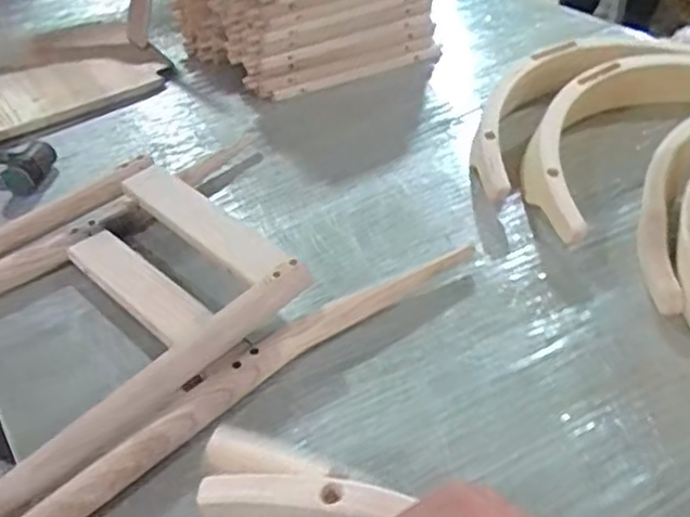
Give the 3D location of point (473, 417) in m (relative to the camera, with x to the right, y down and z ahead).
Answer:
(0.126, 0.157, 0.716)

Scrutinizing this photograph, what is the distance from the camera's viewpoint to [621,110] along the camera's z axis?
3.702ft

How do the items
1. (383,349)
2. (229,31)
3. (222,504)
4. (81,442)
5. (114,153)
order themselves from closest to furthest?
(222,504)
(81,442)
(383,349)
(114,153)
(229,31)

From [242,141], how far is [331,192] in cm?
20.9

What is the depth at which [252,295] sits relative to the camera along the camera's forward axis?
77.1 cm

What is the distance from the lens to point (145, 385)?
0.699 m

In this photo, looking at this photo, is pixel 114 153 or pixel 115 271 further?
pixel 114 153

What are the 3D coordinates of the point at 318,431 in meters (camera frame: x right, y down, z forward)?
(-0.026, 0.171, 0.708)

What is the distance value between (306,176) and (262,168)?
7.3cm

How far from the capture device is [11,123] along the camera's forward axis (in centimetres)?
120.8

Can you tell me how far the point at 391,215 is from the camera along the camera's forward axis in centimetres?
100.1

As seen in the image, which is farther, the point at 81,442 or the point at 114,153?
the point at 114,153

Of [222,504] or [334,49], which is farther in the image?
[334,49]

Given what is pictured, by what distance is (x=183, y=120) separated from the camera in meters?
1.245

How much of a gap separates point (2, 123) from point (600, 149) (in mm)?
946

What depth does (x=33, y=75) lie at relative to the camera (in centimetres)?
129.2

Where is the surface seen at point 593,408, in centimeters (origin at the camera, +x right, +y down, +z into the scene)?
(24.4, 14.7, 71.6)

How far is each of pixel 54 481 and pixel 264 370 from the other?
0.740 ft

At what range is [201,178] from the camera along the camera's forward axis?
1086 mm

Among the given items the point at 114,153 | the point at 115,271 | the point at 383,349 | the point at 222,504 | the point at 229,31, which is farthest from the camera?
the point at 229,31

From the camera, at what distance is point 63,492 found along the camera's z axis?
24.69 inches

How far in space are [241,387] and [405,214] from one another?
1.241ft

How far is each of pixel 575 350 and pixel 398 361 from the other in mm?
188
